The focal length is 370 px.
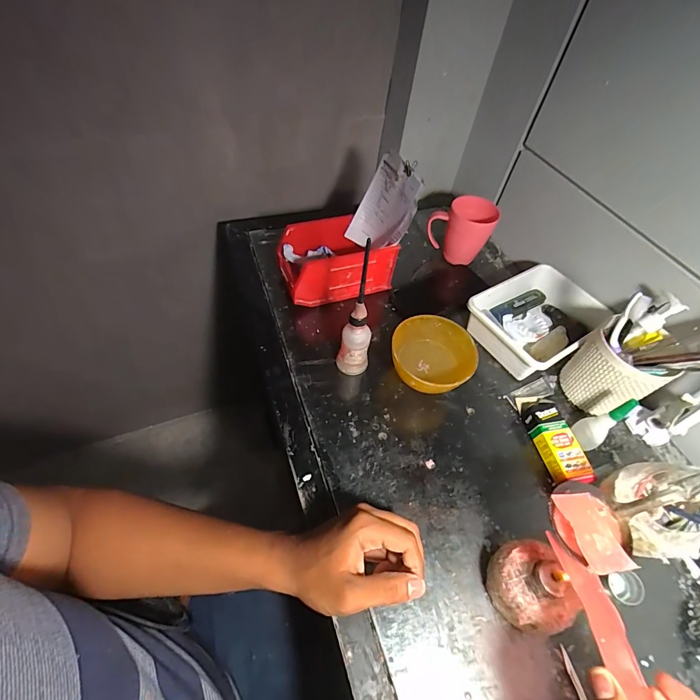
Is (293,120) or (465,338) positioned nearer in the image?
(465,338)

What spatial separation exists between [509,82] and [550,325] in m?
0.451

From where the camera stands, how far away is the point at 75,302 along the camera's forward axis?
92.1 cm

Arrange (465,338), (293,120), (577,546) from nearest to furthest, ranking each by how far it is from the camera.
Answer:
(577,546)
(465,338)
(293,120)

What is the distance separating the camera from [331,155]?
73.5 cm

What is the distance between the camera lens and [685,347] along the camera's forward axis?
41.6 centimetres

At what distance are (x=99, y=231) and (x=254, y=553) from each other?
0.801m

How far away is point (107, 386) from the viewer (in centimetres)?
108.9

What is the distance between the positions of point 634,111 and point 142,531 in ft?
2.675

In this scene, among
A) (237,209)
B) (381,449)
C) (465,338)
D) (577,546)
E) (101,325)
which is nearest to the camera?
(577,546)

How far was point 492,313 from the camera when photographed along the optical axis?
0.583m

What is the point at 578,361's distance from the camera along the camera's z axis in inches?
19.38

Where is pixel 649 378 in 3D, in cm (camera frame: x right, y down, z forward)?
(34.9, 3.3, 43.0)

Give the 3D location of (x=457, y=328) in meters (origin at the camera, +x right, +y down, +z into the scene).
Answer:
(0.147, -0.029, 0.502)

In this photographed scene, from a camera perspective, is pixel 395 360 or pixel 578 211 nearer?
pixel 395 360

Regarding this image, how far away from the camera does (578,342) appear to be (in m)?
0.503

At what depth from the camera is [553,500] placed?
32.6 centimetres

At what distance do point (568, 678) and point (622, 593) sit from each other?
0.100 meters

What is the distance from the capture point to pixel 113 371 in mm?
1074

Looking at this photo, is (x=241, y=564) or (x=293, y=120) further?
(x=293, y=120)

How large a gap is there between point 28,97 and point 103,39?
210 mm

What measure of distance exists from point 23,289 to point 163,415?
1.614ft

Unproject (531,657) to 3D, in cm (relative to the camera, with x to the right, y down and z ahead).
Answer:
(17.0, 28.8, 34.6)
